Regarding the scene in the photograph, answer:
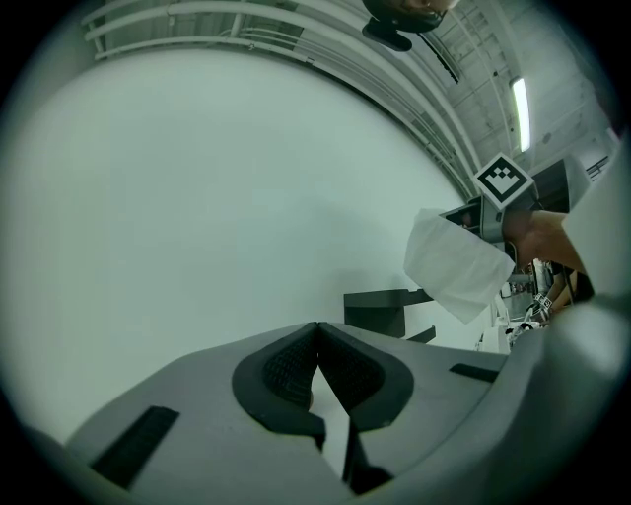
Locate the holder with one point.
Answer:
(385, 310)

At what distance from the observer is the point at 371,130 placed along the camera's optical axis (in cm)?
58.9

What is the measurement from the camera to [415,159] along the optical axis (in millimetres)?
821

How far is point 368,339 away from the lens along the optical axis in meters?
0.075

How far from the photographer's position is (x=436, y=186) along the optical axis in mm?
852

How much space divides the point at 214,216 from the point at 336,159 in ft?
1.051

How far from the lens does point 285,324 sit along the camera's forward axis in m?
0.187

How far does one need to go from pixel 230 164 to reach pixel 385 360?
1.021ft

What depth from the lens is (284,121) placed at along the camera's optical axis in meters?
0.314

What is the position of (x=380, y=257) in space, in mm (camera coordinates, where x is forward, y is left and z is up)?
(308, -140, -15)

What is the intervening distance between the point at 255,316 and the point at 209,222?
0.141 metres

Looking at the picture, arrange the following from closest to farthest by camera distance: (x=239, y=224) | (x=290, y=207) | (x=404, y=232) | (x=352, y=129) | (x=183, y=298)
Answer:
(x=183, y=298), (x=239, y=224), (x=290, y=207), (x=404, y=232), (x=352, y=129)

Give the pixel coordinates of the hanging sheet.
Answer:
[455,263]

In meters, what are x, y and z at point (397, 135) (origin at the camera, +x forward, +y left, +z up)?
(0.851, -0.607, 0.852)

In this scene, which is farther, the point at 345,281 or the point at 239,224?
the point at 345,281

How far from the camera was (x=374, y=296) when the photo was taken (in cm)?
18.4

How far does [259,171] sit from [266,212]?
0.284ft

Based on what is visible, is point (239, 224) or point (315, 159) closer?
point (239, 224)

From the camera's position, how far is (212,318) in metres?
0.150
